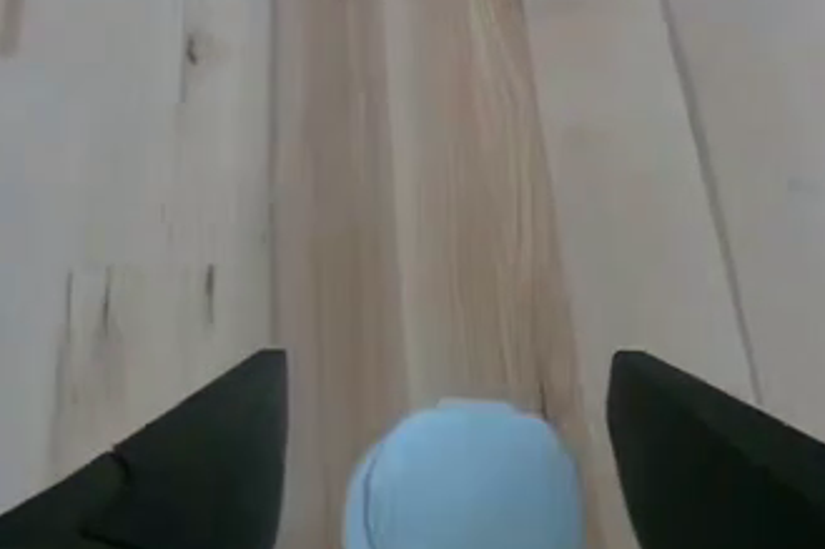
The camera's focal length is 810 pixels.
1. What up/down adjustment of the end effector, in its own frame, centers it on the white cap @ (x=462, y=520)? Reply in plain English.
According to the wrist camera, the white cap @ (x=462, y=520) sits relative to the claw's center line at 0.7 cm down.
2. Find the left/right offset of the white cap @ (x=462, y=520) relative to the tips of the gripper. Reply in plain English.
Centering the tool tip on the white cap @ (x=462, y=520) calls for a sideways translation of 0.2 cm left.
